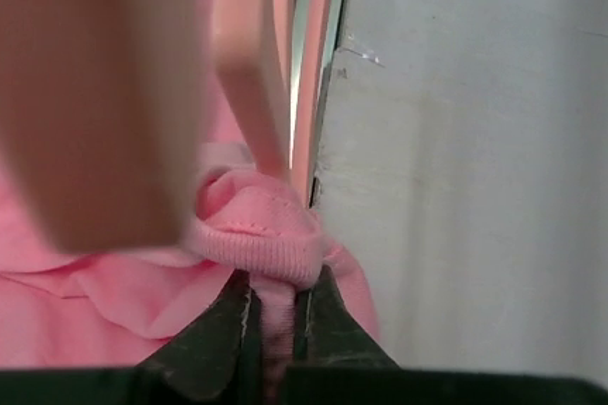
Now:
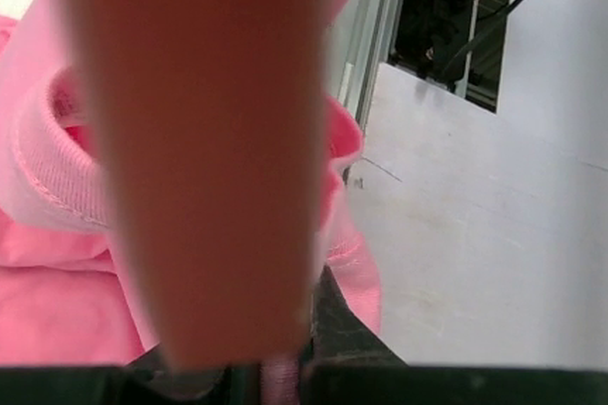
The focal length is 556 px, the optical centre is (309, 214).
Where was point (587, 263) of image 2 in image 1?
[584, 132]
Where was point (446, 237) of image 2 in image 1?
[433, 118]
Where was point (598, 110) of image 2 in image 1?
out of view
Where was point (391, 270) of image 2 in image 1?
[379, 152]
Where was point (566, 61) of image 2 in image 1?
out of view
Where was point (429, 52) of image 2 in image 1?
out of view
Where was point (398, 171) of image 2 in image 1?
[382, 58]
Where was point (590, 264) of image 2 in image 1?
[587, 133]
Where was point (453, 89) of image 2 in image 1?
out of view
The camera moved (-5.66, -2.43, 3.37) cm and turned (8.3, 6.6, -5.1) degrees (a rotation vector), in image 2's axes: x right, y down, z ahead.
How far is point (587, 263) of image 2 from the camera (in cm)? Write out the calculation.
Same point in image 1: (584, 132)
Lens distortion: small
Corrected for the turn = (584, 132) rotated by (-8.3, -6.6, 5.1) degrees = (509, 236)
Shift in x = 509 - 587 = -78 px
Pixels from centre = 509 - 309 = 200 px
Depth = (focal length * move right - pixels from centre * move ahead) / shift = (556 * (-5.66) - 200 * 3.37) / (-78) = (-3146.96 - 674) / (-78) = -3820.96 / (-78) = 49.0 cm
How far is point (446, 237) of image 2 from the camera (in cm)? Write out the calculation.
Same point in image 1: (433, 118)
Lens distortion: small
Corrected for the turn = (433, 118) rotated by (-8.3, -6.6, 5.1) degrees = (370, 209)
Shift in x = 370 - 446 = -76 px
Pixels from centre = 370 - 309 = 61 px
Depth = (focal length * move right - pixels from centre * move ahead) / shift = (556 * (-5.66) - 61 * 3.37) / (-76) = (-3146.96 - 205.57) / (-76) = -3352.53 / (-76) = 44.1 cm
